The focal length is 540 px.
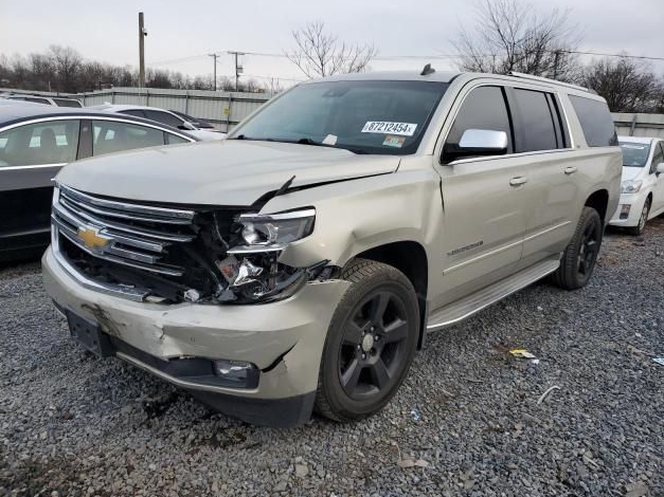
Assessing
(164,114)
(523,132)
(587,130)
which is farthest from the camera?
(164,114)

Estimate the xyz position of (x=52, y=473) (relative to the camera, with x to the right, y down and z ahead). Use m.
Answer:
(-1.22, 0.98, 2.34)

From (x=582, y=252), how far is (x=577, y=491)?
3327mm

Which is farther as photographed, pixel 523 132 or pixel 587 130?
pixel 587 130

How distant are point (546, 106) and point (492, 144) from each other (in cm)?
174

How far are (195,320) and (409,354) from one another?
1.29 m

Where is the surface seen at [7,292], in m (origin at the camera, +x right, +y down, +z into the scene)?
(-2.73, 0.37, 4.53)

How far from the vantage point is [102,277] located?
8.47ft

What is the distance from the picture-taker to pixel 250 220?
85.6 inches

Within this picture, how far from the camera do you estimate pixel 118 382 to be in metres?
3.11

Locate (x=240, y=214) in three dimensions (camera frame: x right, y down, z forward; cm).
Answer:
(-37, -14, 219)

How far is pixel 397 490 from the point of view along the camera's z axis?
2356 mm

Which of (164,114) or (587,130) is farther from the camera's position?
(164,114)

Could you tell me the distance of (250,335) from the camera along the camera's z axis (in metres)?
2.13

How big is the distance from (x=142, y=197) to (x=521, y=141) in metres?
2.76

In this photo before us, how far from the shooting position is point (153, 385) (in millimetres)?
3099

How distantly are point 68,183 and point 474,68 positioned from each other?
21713 millimetres

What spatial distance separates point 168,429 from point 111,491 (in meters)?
0.47

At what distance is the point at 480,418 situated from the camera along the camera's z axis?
2944 mm

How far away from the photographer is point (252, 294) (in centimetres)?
219

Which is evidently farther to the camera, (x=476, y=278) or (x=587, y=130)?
(x=587, y=130)

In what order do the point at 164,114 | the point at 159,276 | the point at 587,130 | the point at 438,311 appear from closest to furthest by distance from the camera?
the point at 159,276, the point at 438,311, the point at 587,130, the point at 164,114

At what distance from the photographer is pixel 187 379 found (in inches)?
89.9
